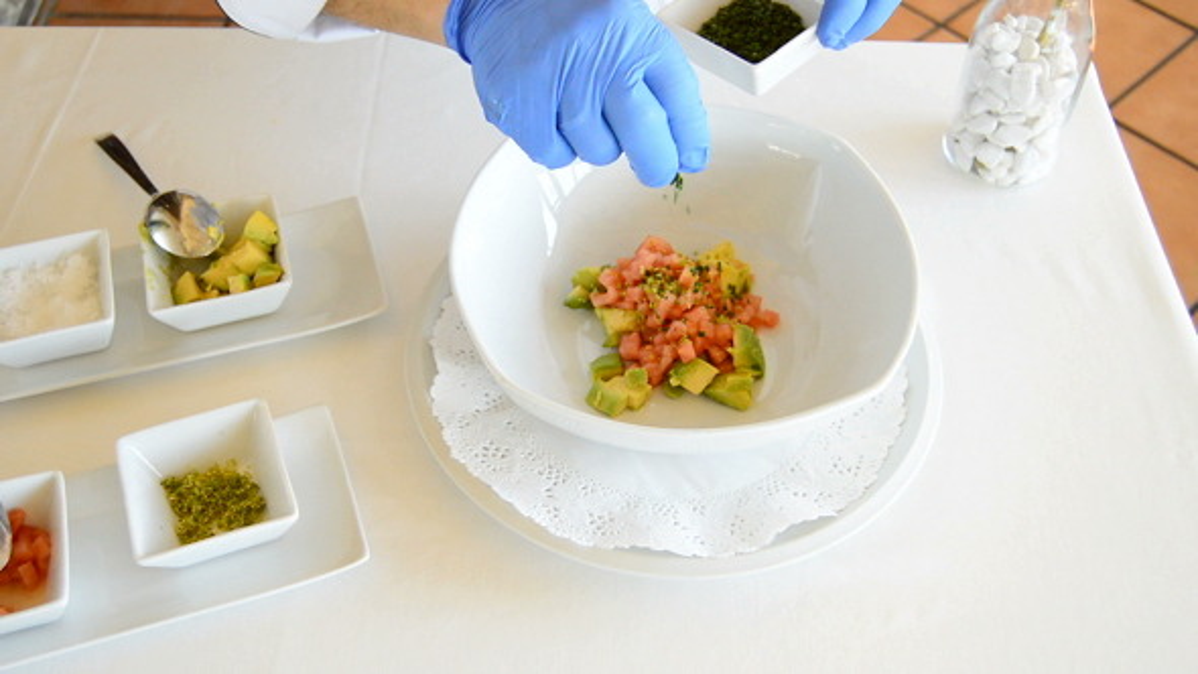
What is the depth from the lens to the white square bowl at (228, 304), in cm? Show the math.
Edge pixels: (143, 280), (286, 248)
Actual span parallel to the image plane ≈ 13.5 cm
Apparent span = √((286 - 143)² + (280 - 248)²) = 147 px
Focal length ≈ 1010 px
Distance from the camera = focal length × actual span / apparent span = 1010 × 13.5 / 147 = 92.8 cm
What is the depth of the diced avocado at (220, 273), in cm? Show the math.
Edge pixels: (203, 281), (230, 257)
Actual span parallel to the image plane ≈ 3.4 cm
Apparent span = √((230 - 203)² + (281 - 257)²) = 36 px
Distance from the camera = focal length × actual span / apparent span = 1010 × 3.4 / 36 = 95.4 cm
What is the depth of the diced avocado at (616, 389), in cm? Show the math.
Edge pixels: (589, 405), (650, 384)
Actual span parallel to the image plane ≈ 5.5 cm
Apparent span = √((650 - 589)² + (405 - 384)²) = 65 px
Distance from the camera = focal length × actual span / apparent span = 1010 × 5.5 / 65 = 85.5 cm
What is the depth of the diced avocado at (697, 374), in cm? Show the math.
Edge pixels: (669, 372), (719, 372)
Actual span parallel to the image plane ≈ 4.3 cm
Apparent span = 719 - 669 = 50 px
Distance from the camera = focal length × actual span / apparent span = 1010 × 4.3 / 50 = 86.9 cm
